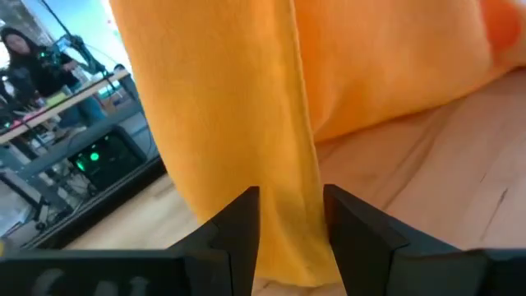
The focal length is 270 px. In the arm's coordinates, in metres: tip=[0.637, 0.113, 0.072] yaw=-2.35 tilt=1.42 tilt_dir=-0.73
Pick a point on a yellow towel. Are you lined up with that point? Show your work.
Yellow towel: pixel (269, 74)
Going straight down, the gripper lands at: (290, 197)
Error right in the picture ≈ 0.008 m, after correcting for the viewing angle (in raw pixels, the point is left of the landing spot)
Error up in the picture ≈ 0.009 m
Picture right, in the arm's axes = (cos(yaw), sin(yaw)) = (cos(-2.35), sin(-2.35)) = (-0.703, -0.711)
Picture up, in the arm's axes = (-sin(yaw), cos(yaw)) = (0.711, -0.703)
Move = error right * picture right + error up * picture up = 0.008 * (-0.703, -0.711) + 0.009 * (0.711, -0.703) = (0.001, -0.012) m
Target = tip + move = (0.637, 0.113) + (0.001, -0.012) = (0.638, 0.101) m
Length of the move = sqrt(0.001^2 + (-0.012)^2) = 0.012 m
Lined up (within 0.02 m)? 0.012 < 0.02, so yes
